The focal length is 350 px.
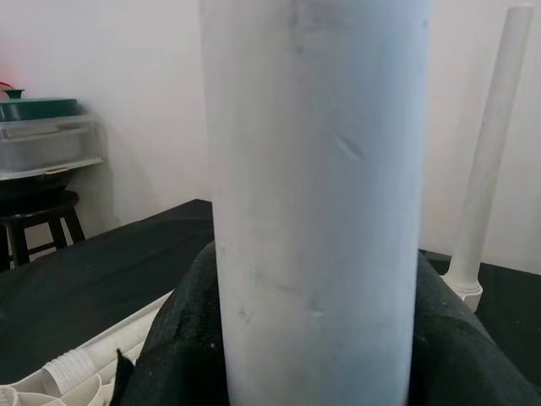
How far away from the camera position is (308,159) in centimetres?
5.2

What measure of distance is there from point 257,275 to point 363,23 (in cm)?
4.1

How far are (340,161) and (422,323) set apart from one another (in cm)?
3.5

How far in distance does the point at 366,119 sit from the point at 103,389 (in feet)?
1.200

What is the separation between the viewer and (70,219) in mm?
952

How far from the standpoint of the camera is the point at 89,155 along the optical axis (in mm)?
938

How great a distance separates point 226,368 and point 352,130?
0.046 m

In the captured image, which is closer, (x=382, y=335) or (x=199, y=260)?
(x=382, y=335)

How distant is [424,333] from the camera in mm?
62

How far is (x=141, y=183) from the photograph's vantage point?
0.883 metres

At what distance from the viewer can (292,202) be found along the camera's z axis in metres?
0.054

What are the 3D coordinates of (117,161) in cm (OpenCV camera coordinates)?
(-40.6, -11.1, 89.7)

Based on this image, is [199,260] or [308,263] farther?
[199,260]

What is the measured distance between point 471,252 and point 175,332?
0.432 meters

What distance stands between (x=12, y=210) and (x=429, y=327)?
104.1 centimetres

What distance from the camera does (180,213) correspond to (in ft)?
2.583

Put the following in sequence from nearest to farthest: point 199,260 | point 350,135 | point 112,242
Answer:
point 350,135, point 199,260, point 112,242

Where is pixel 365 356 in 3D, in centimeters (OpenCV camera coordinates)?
(1.5, 2.5, 5.5)

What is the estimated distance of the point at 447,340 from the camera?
0.195ft

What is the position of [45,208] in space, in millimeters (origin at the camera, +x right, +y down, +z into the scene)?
(-599, 14, 900)

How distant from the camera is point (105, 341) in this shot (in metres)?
0.378

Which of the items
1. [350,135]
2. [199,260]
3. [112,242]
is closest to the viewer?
[350,135]

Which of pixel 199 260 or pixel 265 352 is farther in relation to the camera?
pixel 199 260
